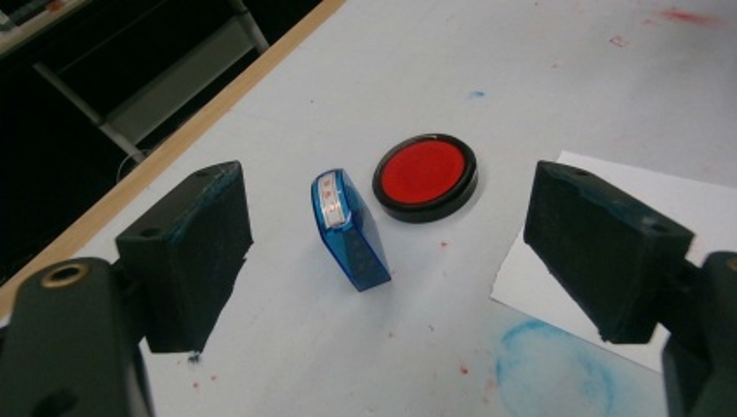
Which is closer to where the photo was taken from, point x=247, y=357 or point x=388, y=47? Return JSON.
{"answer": "point x=247, y=357"}
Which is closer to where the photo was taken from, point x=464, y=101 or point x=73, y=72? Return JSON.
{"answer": "point x=464, y=101"}
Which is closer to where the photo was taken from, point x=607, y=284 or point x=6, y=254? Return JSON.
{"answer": "point x=607, y=284"}
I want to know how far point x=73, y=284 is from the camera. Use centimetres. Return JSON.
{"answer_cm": 6.4}
